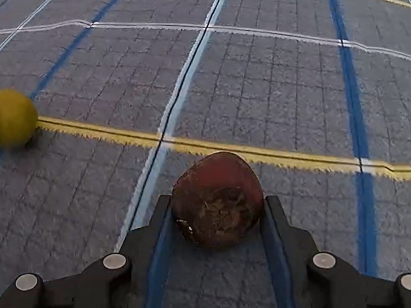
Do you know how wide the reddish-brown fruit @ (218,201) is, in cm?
Roughly 3.5 centimetres.

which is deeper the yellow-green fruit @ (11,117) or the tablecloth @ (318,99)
My answer is the tablecloth.

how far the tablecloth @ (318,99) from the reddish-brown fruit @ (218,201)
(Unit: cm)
Approximately 9.9 centimetres.

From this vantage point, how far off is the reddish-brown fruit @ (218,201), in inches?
It's roughly 4.0 inches from the lens.

